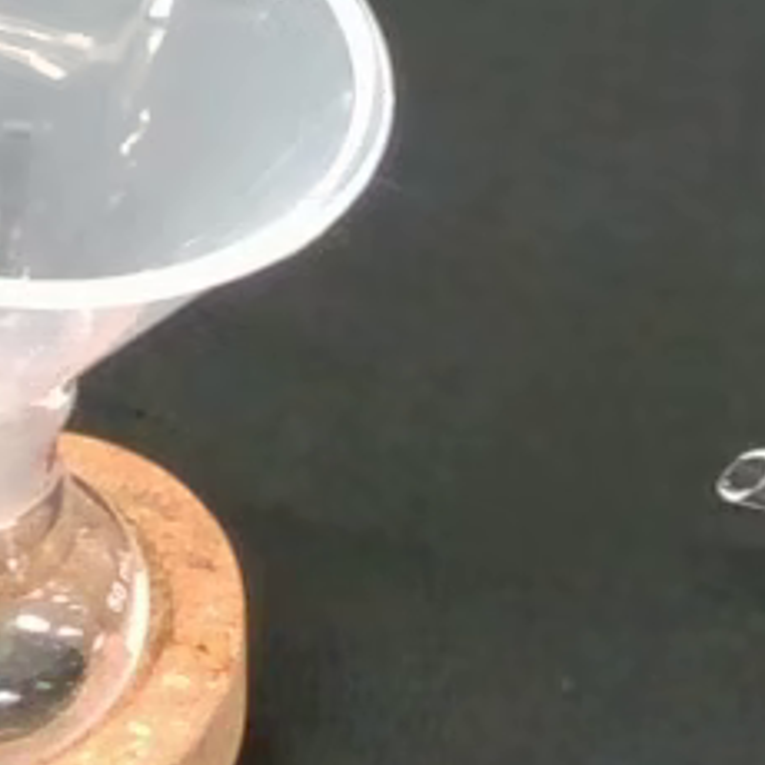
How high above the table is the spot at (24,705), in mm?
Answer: 31 millimetres.
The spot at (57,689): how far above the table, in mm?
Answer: 31 millimetres.
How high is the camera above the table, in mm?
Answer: 315 millimetres.
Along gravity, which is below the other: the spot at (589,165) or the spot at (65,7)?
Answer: The spot at (589,165).
